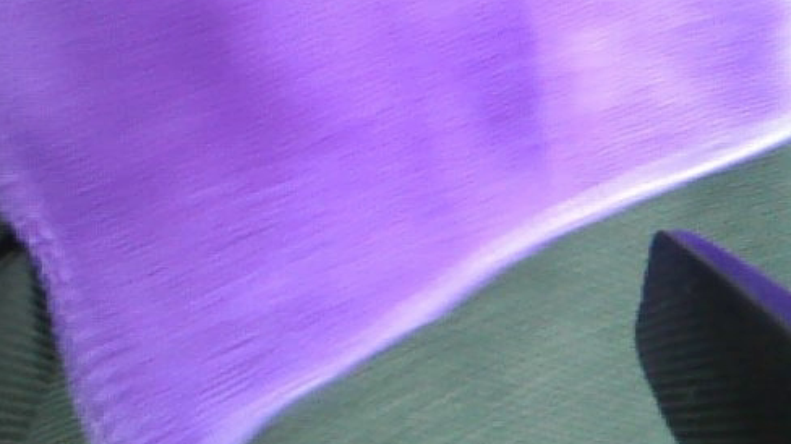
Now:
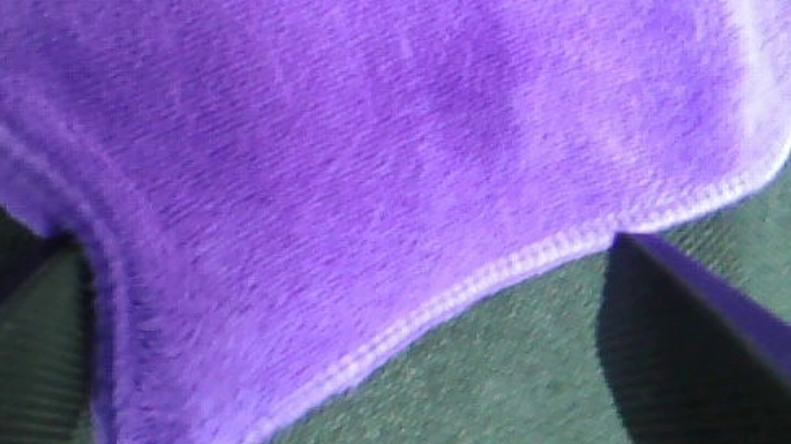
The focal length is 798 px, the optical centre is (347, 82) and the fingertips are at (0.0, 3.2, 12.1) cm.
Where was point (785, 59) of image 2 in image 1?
out of view
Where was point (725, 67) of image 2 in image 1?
[779, 9]
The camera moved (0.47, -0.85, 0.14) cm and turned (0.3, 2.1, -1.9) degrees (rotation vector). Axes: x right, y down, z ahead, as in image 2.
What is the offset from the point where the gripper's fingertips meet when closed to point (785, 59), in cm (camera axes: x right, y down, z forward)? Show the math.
In image 1: out of view, so can't triangulate
Depth ≈ 17.0 cm
Right of the camera = (x − centre x) × depth / focal length = (785 − 347) × 17.0 / 798 = 9.3 cm
Down from the camera = (y − centre y) × depth / focal length = (59 − 82) × 17.0 / 798 = -0.5 cm
Offset = (right, down, depth) − fingertips = (9.3, -0.5, 17.0) − (0.0, 3.2, 12.1) = (9.3, -3.7, 4.9) cm
Would closing now pinch that exact spot? no
